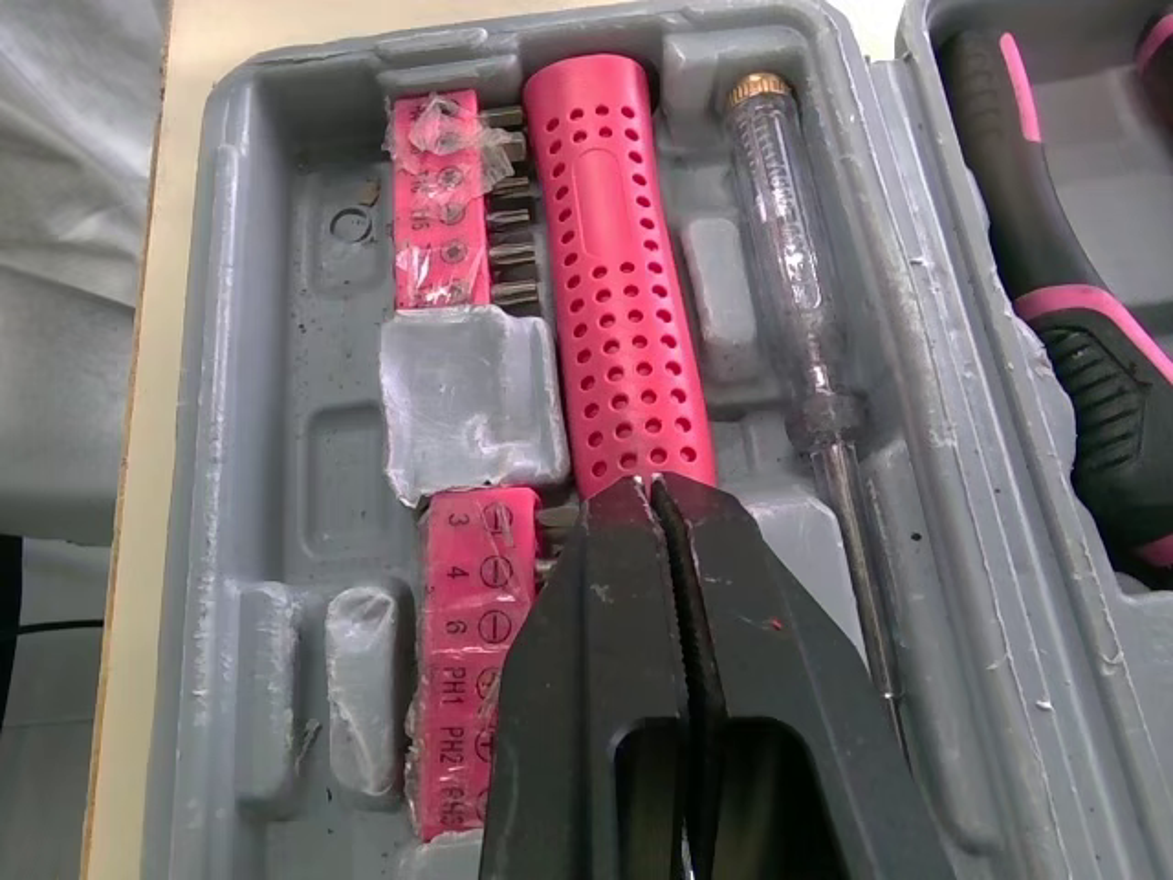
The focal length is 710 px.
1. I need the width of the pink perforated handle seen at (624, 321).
0.8 inches
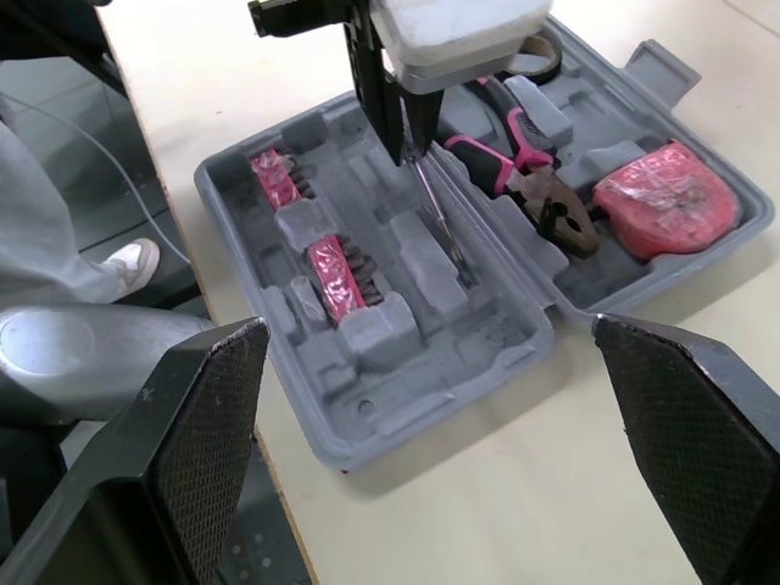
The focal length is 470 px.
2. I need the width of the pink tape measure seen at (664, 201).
2.4 inches
